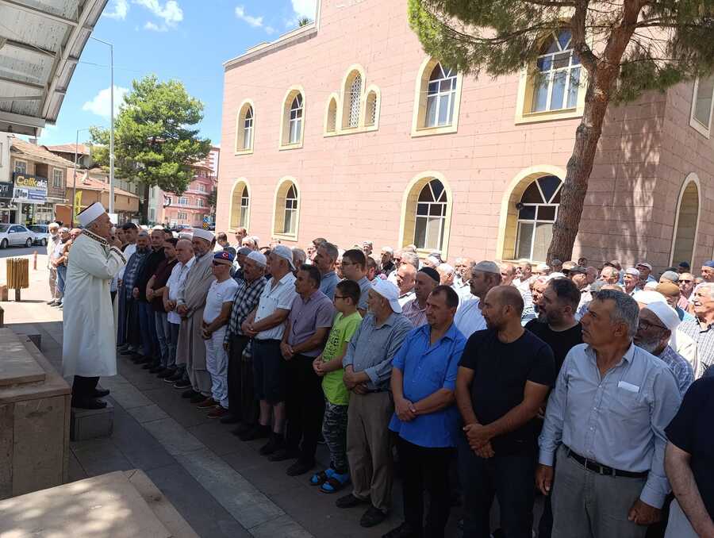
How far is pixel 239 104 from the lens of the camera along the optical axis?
2284 centimetres

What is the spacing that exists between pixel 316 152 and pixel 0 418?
1659cm

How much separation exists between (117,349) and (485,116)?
34.7 feet

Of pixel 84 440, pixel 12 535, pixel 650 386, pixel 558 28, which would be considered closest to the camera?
pixel 12 535

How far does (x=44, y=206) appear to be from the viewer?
42031 mm

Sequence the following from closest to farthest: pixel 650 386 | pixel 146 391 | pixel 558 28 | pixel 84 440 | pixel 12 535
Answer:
1. pixel 12 535
2. pixel 650 386
3. pixel 84 440
4. pixel 146 391
5. pixel 558 28

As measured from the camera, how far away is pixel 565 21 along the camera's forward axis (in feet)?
29.6

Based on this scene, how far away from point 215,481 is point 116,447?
1.12 meters

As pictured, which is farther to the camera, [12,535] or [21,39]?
[21,39]

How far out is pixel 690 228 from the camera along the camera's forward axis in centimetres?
1296

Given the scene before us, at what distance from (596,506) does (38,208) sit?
158 ft

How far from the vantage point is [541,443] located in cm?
277

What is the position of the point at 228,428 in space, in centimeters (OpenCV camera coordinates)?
(-135, 167, 502)

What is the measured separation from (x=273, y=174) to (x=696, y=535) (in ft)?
66.8

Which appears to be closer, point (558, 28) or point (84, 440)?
point (84, 440)

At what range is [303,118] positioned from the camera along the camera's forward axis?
19266 mm

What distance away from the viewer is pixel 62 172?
4453 centimetres

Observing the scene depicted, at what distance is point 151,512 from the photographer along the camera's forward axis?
80.5 inches

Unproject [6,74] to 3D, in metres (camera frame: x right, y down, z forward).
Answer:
(-4.25, -2.35, 5.80)

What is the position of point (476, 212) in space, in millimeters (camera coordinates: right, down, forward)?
(3289, -1563, 13172)

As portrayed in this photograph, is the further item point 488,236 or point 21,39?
point 488,236

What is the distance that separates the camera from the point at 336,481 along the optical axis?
3889 mm

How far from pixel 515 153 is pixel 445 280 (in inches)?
304
